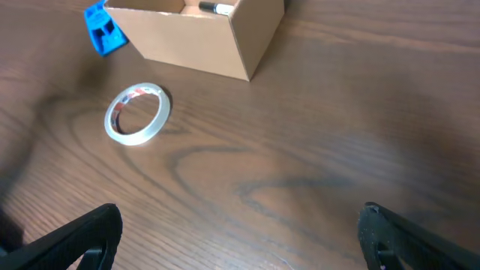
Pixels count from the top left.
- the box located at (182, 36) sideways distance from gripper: left by 7 cm
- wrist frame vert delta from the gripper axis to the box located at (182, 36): up by 6 cm
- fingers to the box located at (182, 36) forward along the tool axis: 25 cm
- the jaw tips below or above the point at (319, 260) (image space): above
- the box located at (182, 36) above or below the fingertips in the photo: above
